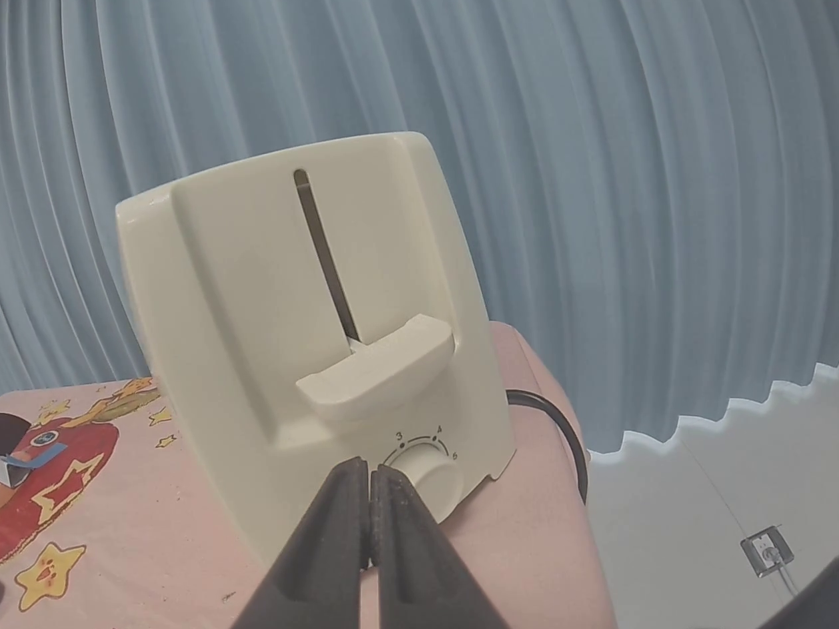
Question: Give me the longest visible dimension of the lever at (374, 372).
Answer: 1.8 inches

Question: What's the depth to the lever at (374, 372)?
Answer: 3.7 inches

